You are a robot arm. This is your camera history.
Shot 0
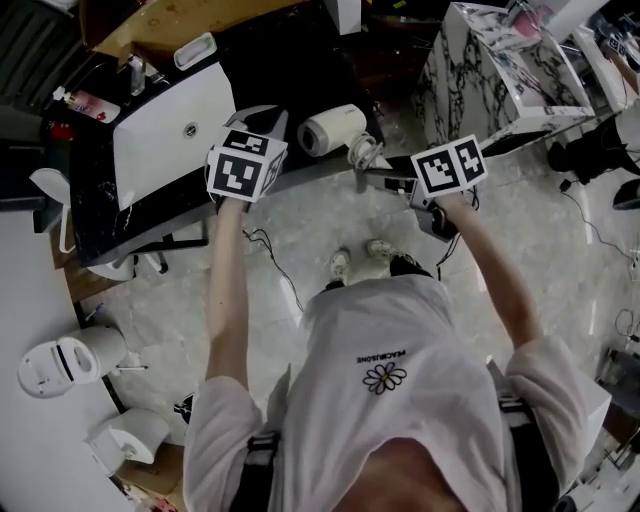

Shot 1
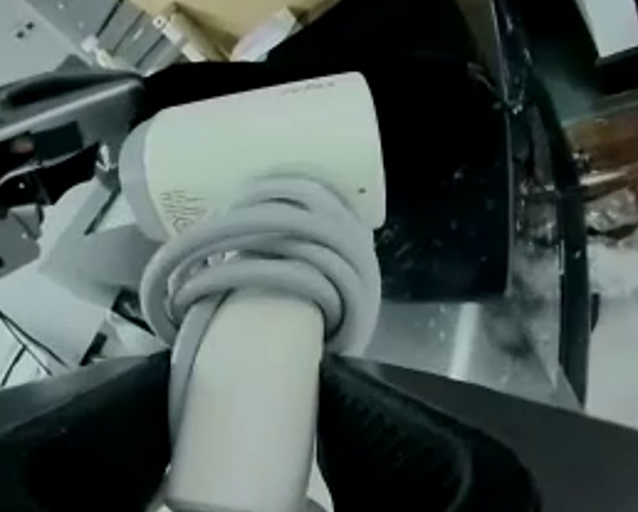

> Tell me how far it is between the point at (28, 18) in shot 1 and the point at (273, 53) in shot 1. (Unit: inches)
105.6
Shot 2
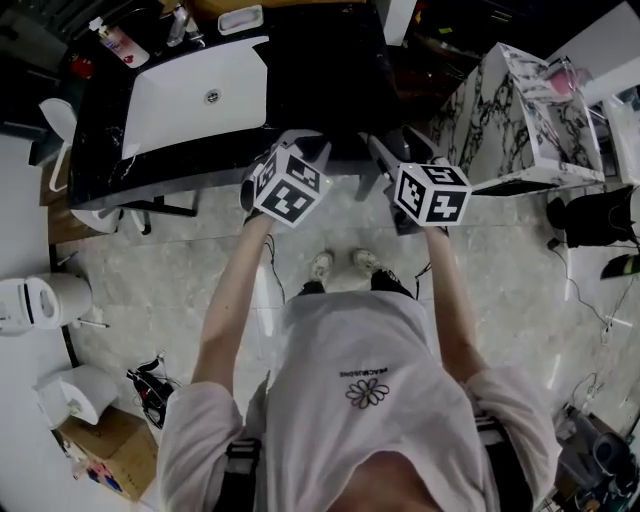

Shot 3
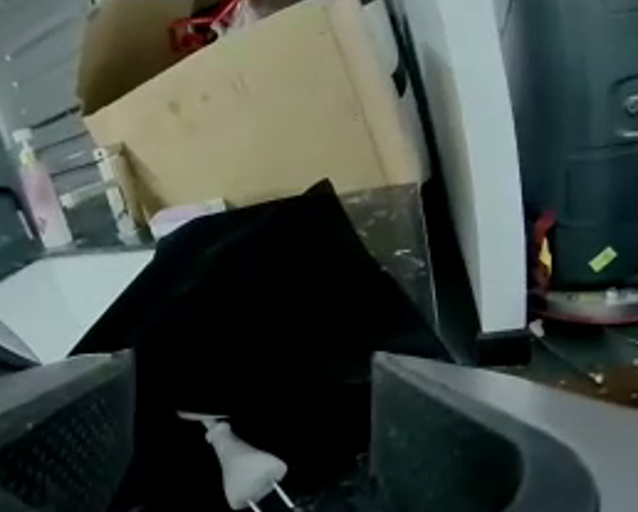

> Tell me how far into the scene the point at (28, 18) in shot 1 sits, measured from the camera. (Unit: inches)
68.9
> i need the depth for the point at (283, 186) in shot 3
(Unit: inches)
22.9
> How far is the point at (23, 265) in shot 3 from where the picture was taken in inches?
24.4
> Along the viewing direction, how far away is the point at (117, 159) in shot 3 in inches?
23.0
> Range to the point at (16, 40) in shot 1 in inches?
67.5
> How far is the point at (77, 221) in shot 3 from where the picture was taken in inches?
27.5
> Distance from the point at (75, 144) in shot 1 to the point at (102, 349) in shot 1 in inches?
100.2
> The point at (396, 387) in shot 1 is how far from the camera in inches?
3.1
